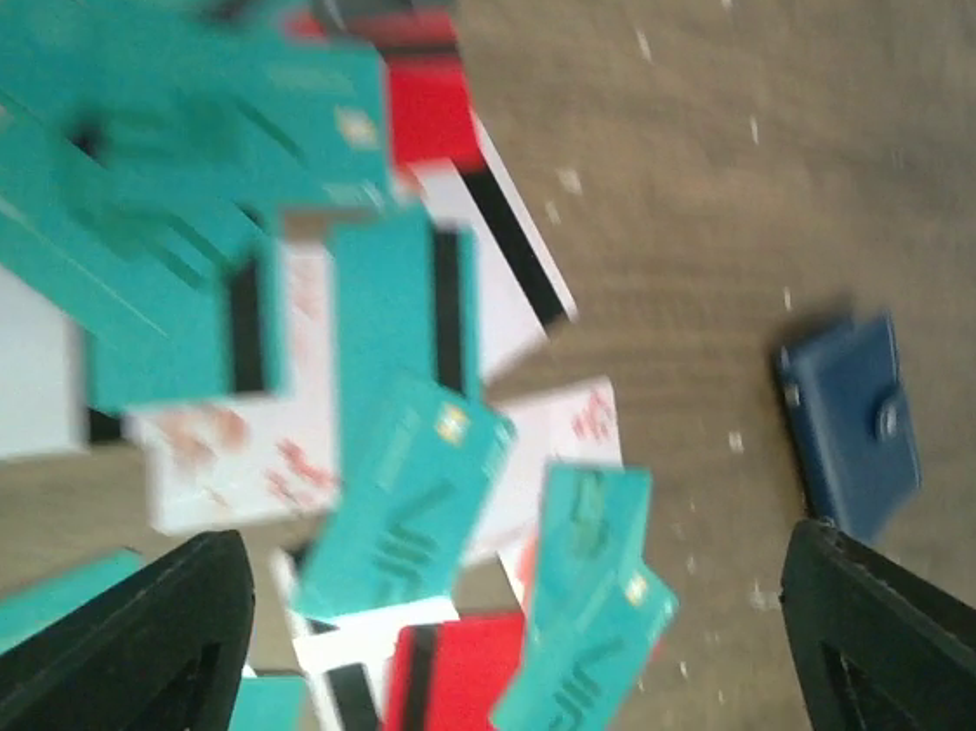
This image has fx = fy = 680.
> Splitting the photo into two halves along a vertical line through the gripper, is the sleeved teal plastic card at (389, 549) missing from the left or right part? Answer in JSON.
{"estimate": "right"}
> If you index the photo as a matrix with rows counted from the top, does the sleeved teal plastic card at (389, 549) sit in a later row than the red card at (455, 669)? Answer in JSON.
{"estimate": "no"}
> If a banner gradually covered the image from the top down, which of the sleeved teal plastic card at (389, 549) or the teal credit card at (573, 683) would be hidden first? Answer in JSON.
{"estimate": "the sleeved teal plastic card"}
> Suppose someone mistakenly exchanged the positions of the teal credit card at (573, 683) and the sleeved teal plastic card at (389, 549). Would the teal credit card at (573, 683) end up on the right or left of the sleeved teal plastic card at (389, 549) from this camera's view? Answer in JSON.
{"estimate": "left"}
